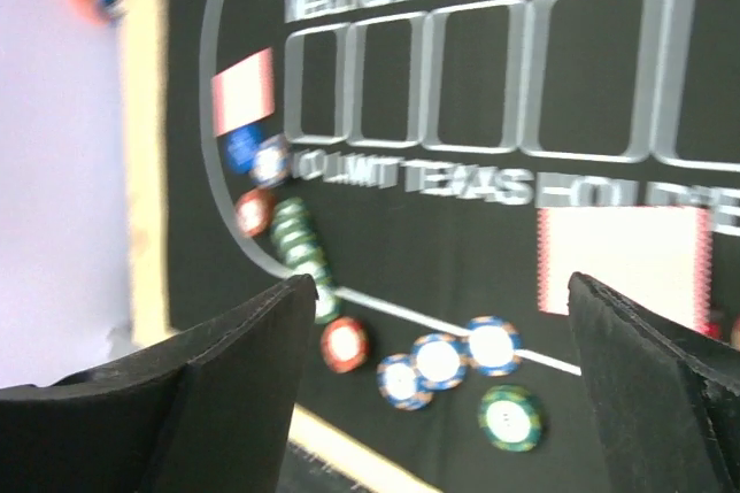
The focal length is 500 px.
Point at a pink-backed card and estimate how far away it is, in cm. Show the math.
Position in the image: (638, 248)
Endpoints: (538, 269), (709, 269)
Apparent size = 709 − 538 = 171 px
Physical size ≈ 9.4 cm
Depth = focal length × physical size ÷ apparent size = 500 × 9.4 ÷ 171 = 27.5 cm
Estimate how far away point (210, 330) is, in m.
0.098
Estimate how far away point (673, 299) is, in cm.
25.9
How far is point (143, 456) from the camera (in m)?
0.066
